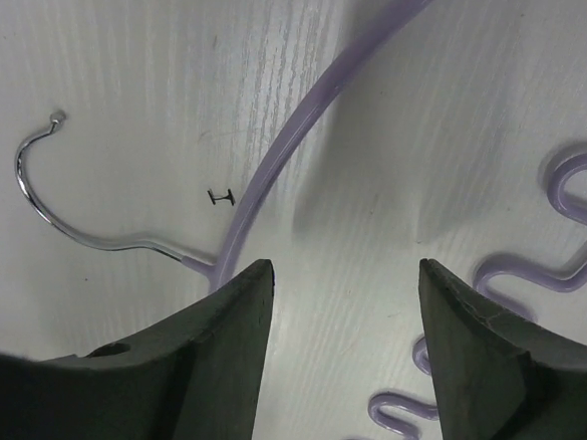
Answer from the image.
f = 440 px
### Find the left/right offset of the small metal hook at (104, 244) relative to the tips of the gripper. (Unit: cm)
10.2 cm to the left to line up with the small metal hook at (104, 244).

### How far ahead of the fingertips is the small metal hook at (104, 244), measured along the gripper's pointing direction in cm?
Approximately 2.6 cm.

